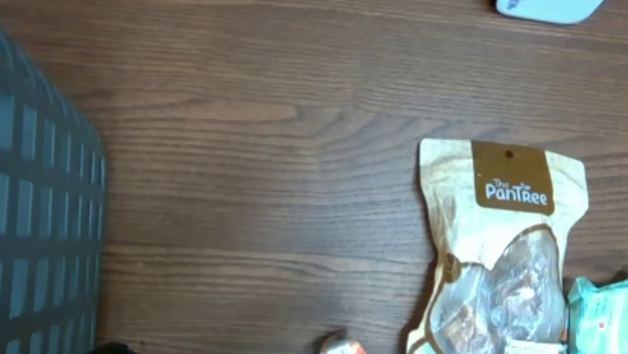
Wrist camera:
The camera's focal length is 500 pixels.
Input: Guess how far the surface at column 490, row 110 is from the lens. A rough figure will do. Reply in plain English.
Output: The depth at the surface at column 490, row 110 is 17 in.
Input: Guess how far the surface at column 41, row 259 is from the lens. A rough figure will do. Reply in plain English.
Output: The depth at the surface at column 41, row 259 is 10 in.
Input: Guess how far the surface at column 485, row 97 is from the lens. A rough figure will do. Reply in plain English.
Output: The depth at the surface at column 485, row 97 is 17 in.
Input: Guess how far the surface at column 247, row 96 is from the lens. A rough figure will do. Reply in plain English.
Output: The depth at the surface at column 247, row 96 is 17 in.
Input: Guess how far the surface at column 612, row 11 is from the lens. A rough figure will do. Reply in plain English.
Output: The depth at the surface at column 612, row 11 is 18 in.
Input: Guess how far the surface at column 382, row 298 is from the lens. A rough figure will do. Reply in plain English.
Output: The depth at the surface at column 382, row 298 is 16 in.
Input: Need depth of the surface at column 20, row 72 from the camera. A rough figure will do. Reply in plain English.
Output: In this image, the depth of the surface at column 20, row 72 is roughly 9 in.
